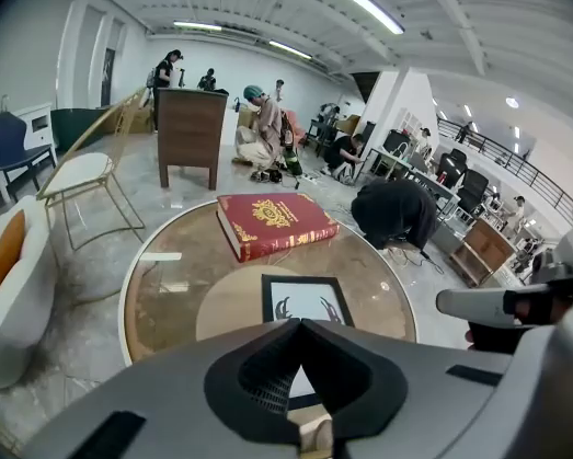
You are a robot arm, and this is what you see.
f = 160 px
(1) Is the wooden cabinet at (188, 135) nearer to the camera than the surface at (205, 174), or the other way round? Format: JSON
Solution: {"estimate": "wooden cabinet at (188, 135)"}
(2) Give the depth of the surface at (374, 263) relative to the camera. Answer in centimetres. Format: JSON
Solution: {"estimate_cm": 42.8}
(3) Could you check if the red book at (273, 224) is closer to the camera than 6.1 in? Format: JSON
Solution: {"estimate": false}
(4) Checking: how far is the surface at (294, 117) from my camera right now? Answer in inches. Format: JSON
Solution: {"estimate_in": 116.0}
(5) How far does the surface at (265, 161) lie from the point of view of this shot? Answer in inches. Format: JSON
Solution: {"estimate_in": 73.6}
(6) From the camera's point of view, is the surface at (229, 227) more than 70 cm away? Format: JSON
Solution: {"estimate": false}
